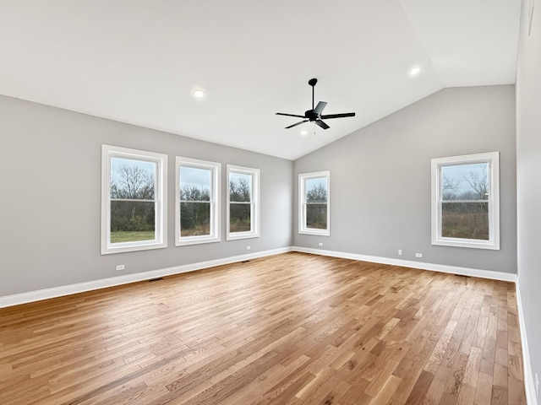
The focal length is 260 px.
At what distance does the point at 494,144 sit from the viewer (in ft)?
15.9

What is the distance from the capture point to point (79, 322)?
9.91ft

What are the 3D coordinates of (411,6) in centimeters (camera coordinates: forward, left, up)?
(326, -178, 248)

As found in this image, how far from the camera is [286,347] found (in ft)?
8.08

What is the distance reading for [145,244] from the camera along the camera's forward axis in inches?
194

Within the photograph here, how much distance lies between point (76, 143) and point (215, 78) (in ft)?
8.04

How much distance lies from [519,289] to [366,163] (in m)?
3.75

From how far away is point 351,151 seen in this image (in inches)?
266

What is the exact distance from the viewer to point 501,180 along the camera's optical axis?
187 inches

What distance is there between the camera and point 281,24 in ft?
10.6

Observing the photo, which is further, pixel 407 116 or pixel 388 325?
pixel 407 116

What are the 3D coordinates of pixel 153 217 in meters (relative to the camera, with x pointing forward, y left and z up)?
(5.11, 2.32, -0.29)

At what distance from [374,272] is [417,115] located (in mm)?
3570

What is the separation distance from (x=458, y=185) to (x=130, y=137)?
651 centimetres

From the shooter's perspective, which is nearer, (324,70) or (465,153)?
(324,70)

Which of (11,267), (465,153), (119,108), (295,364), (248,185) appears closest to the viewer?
(295,364)

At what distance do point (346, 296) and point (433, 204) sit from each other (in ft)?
10.3

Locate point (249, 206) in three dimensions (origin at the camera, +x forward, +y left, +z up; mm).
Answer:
(6945, 557, -102)

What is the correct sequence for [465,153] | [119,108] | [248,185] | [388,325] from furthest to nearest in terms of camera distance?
[248,185] → [465,153] → [119,108] → [388,325]

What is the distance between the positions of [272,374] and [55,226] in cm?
389

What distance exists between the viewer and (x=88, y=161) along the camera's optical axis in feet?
13.9

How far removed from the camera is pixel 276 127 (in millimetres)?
5816

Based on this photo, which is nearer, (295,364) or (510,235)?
(295,364)
